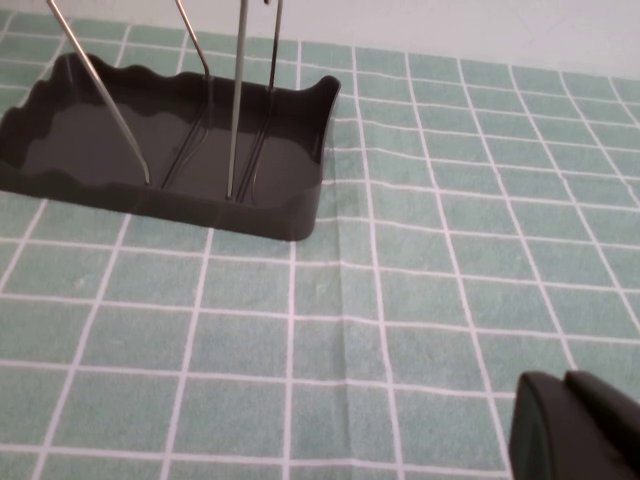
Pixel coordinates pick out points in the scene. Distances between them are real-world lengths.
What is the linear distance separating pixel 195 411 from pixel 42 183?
171 mm

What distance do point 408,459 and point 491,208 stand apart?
20.4cm

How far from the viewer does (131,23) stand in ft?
1.773

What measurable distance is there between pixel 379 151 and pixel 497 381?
202mm

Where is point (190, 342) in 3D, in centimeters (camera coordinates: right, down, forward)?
(-6.2, 4.3, 29.5)

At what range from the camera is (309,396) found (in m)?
0.281

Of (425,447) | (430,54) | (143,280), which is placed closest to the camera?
(425,447)

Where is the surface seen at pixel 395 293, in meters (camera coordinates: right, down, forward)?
(0.043, 0.023, 0.339)

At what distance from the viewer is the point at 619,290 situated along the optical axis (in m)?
0.367

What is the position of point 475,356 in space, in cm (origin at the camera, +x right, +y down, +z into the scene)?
(8.1, 5.3, 31.3)

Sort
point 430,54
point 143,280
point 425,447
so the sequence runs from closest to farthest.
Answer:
point 425,447, point 143,280, point 430,54

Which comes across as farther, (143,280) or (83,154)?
(83,154)

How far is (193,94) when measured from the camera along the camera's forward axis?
0.455 meters

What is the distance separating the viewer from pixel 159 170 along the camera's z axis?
39.2 centimetres

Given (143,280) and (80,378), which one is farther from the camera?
(143,280)

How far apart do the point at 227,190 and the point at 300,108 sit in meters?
0.114

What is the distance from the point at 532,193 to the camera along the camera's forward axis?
43.1cm

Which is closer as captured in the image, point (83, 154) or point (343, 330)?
point (343, 330)

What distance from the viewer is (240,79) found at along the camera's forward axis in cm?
32.3

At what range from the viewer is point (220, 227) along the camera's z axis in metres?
0.355

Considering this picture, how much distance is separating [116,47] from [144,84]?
7.5 centimetres

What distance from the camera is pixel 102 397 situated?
0.874ft

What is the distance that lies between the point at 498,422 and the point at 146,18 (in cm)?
45.5
